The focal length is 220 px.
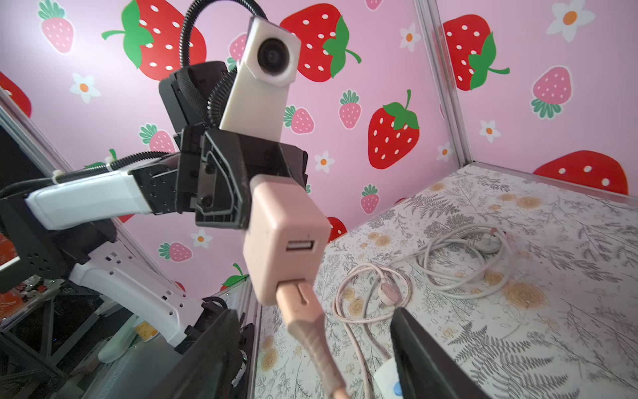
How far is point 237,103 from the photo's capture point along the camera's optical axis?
165mm

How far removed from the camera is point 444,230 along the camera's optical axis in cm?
50.7

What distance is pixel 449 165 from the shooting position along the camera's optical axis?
742 mm

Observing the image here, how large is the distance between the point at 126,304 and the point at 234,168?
39.5cm

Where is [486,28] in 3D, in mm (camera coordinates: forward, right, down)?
(489, 377, -340)

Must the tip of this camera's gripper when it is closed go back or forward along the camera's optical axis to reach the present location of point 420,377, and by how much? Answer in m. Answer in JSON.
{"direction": "back", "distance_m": 0.023}

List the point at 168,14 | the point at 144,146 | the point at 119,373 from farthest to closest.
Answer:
the point at 119,373 > the point at 144,146 > the point at 168,14

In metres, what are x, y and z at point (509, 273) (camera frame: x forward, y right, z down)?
(0.353, 0.307, 0.117)

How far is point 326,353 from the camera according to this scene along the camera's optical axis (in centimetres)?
7.3

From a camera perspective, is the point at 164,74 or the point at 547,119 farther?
the point at 164,74

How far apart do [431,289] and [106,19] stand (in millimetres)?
879

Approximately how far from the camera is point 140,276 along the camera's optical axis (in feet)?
1.224

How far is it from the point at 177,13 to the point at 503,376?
33.76 inches

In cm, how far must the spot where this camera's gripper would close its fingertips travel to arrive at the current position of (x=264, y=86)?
14.9

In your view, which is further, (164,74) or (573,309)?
(164,74)

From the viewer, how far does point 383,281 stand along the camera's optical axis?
1.432 feet

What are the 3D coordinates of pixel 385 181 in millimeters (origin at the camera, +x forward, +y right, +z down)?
(725, 230, -40)

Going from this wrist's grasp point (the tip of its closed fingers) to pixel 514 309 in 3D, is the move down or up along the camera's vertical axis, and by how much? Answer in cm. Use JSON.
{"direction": "down", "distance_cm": 10.4}

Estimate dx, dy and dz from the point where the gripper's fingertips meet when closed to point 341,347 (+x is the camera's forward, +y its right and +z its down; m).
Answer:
(0.304, 0.049, 0.205)

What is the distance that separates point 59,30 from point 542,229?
107.1 centimetres

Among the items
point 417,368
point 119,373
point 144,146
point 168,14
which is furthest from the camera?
point 119,373

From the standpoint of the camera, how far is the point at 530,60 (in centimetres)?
44.1

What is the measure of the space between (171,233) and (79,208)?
1.351 ft

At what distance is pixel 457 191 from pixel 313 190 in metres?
0.398

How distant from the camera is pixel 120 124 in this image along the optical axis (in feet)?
1.885

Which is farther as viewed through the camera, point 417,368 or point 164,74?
point 164,74

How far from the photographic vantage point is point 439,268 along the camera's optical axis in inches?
17.14
